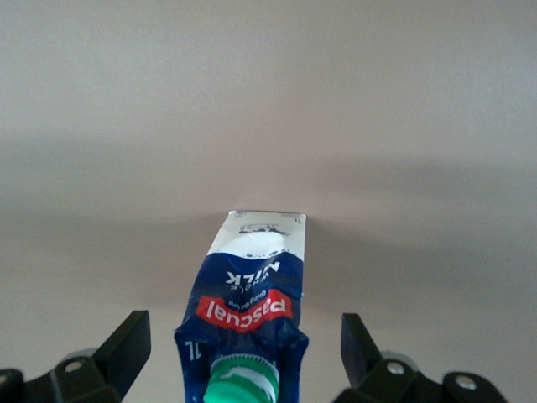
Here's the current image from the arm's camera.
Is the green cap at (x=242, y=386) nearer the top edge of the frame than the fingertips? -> No.
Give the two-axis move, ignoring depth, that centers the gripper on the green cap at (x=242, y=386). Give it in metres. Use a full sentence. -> To face the green cap at (x=242, y=386) head-on, the hand should translate 0.001 metres to the left and 0.013 metres down.
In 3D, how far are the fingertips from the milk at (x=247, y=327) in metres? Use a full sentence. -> The milk at (x=247, y=327) is located 0.007 metres from the end effector's fingertips.
